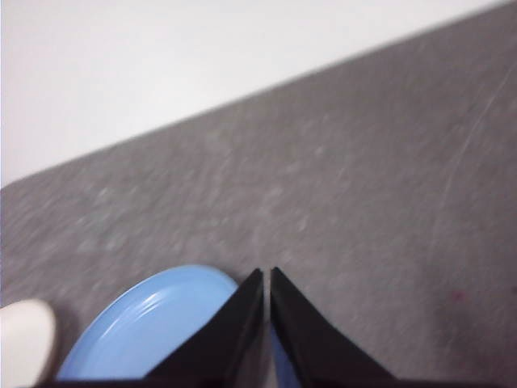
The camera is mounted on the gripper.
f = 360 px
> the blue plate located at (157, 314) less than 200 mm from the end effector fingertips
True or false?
false
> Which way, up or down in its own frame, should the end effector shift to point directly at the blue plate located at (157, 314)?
down
